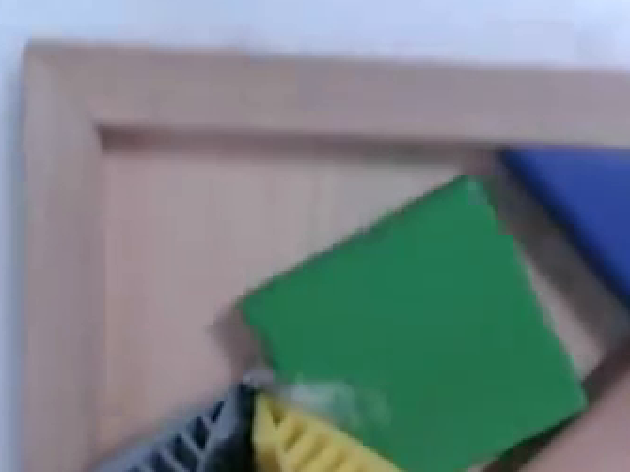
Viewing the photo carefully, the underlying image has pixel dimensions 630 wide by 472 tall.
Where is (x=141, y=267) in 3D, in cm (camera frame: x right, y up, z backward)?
(-2.4, -0.4, -11.6)

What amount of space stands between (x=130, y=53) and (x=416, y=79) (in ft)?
0.12

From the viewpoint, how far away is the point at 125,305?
0.12 meters

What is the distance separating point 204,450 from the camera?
0.11 meters

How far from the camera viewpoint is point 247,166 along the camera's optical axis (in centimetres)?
11.5

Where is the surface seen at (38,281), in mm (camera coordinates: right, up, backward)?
(-37, -6, -113)

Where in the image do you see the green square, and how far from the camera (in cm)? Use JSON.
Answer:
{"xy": [416, 328], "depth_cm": 11.4}

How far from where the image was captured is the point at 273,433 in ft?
0.36

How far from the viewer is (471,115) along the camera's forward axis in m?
0.11

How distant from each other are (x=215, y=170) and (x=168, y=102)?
0.036 feet

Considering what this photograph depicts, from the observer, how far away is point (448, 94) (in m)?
0.11

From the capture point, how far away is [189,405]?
0.12m

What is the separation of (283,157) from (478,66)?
0.03 metres

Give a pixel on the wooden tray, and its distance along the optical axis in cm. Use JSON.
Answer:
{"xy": [61, 267], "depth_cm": 11.3}

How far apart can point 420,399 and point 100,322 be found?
1.77 inches

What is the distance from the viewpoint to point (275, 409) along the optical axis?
11.4 cm
